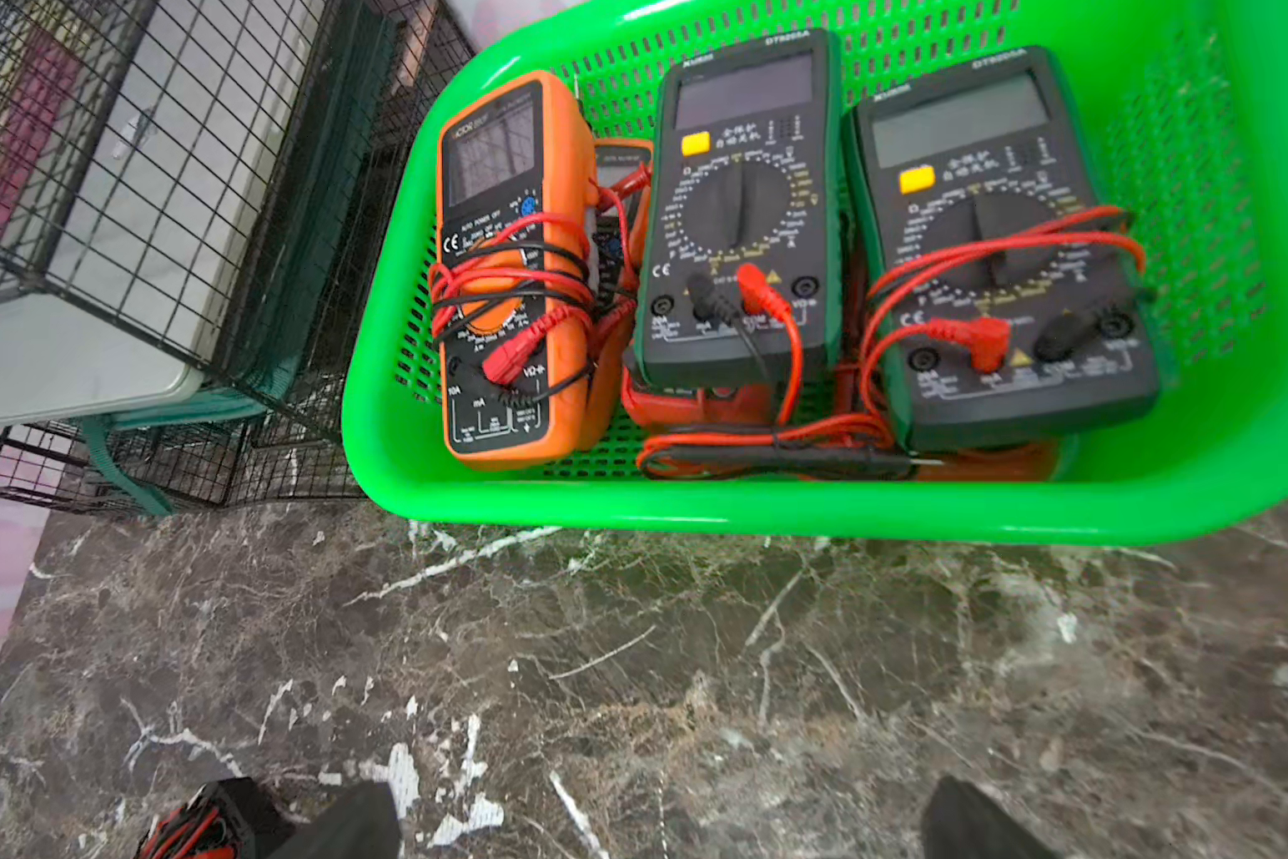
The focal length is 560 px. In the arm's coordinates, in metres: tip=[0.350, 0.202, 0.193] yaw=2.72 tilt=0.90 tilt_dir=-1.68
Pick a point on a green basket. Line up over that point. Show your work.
Green basket: pixel (730, 513)
Going straight down, the gripper lands at: (804, 766)
Error right in the image ~ -0.005 m
Error up in the image ~ 0.078 m
Image right, in the arm's axes = (cos(yaw), sin(yaw)) = (cos(2.72), sin(2.72)) = (-0.912, 0.409)
Image up, in the arm's axes = (-sin(yaw), cos(yaw)) = (-0.409, -0.912)
Move = error right * image right + error up * image up = -0.005 * (-0.912, 0.409) + 0.078 * (-0.409, -0.912) = (-0.027, -0.073) m
Target = tip + move = (0.350, 0.202) + (-0.027, -0.073) = (0.323, 0.129) m
Length of the move = sqrt((-0.027)**2 + (-0.073)**2) = 0.078 m
Lined up to begin with (within 0.02 m)? 0.078 >= 0.02, so no
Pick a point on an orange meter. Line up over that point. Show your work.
Orange meter: pixel (513, 270)
Going straight down, the gripper lands at: (804, 766)
Error right in the image ~ -0.092 m
Error up in the image ~ 0.188 m
Image right, in the arm's axes = (cos(yaw), sin(yaw)) = (cos(2.72), sin(2.72)) = (-0.912, 0.409)
Image up, in the arm's axes = (-sin(yaw), cos(yaw)) = (-0.409, -0.912)
Move = error right * image right + error up * image up = -0.092 * (-0.912, 0.409) + 0.188 * (-0.409, -0.912) = (0.007, -0.209) m
Target = tip + move = (0.350, 0.202) + (0.007, -0.209) = (0.357, -0.007) m
Length of the move = sqrt(0.007**2 + (-0.209)**2) = 0.209 m
Lined up to begin with (within 0.02 m)? 0.209 >= 0.02, so no
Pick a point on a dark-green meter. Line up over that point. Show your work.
Dark-green meter: pixel (737, 209)
Going straight down, the gripper lands at: (804, 766)
Error right in the image ~ 0.006 m, ignoring height (the point only appears left of the landing spot because of the viewpoint)
Error up in the image ~ 0.195 m
Image right, in the arm's axes = (cos(yaw), sin(yaw)) = (cos(2.72), sin(2.72)) = (-0.912, 0.409)
Image up, in the arm's axes = (-sin(yaw), cos(yaw)) = (-0.409, -0.912)
Move = error right * image right + error up * image up = 0.006 * (-0.912, 0.409) + 0.195 * (-0.409, -0.912) = (-0.085, -0.175) m
Target = tip + move = (0.350, 0.202) + (-0.085, -0.175) = (0.265, 0.027) m
Length of the move = sqrt((-0.085)**2 + (-0.175)**2) = 0.195 m
Lined up to begin with (within 0.02 m)? 0.195 >= 0.02, so no
